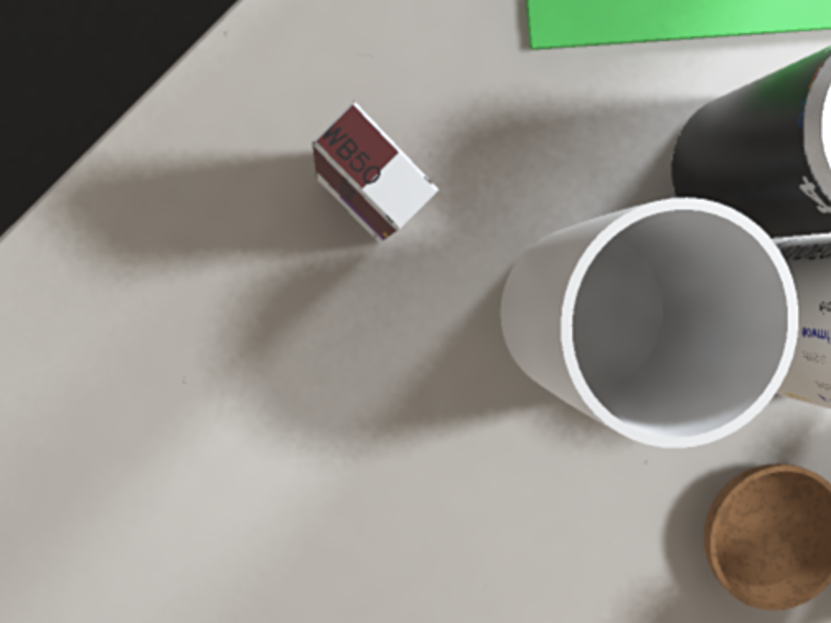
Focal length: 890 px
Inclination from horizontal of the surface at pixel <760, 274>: 90°
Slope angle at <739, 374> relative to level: 90°
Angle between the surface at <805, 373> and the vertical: 0°
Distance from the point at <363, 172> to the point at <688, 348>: 16.5 centimeters
